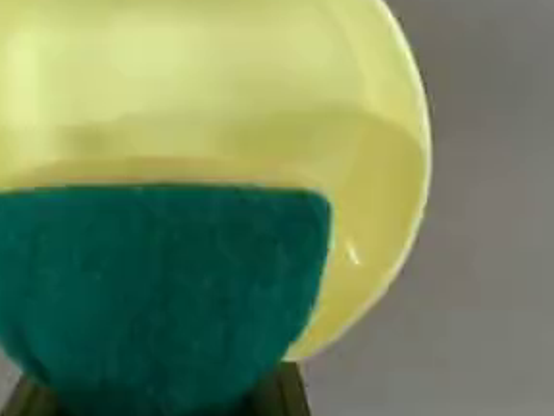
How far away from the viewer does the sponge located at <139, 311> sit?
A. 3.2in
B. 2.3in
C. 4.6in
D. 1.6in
C.
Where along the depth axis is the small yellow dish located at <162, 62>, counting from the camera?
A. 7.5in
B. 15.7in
A.
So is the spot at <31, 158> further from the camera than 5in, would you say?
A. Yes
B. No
A.
